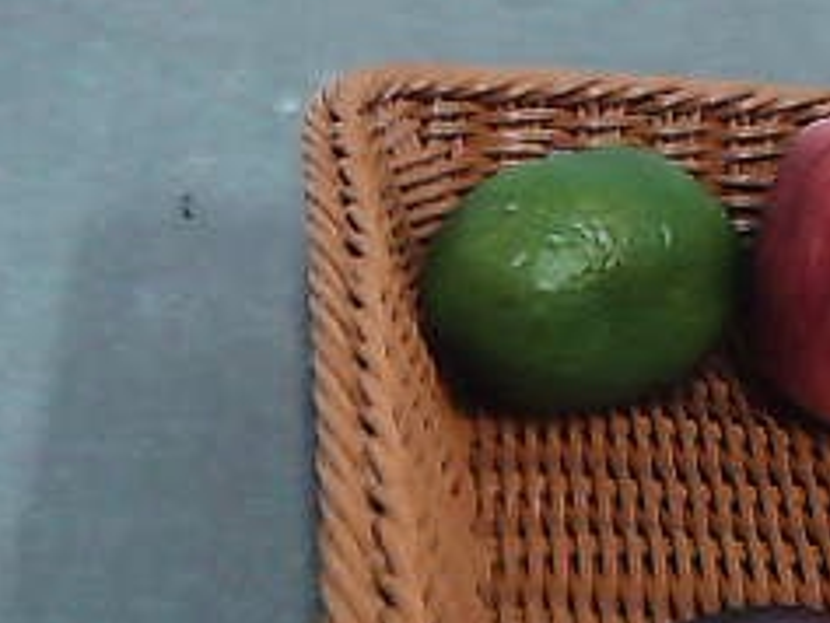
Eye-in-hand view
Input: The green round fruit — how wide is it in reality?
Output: 7.1 cm
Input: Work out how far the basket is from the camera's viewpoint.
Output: 32.5 cm
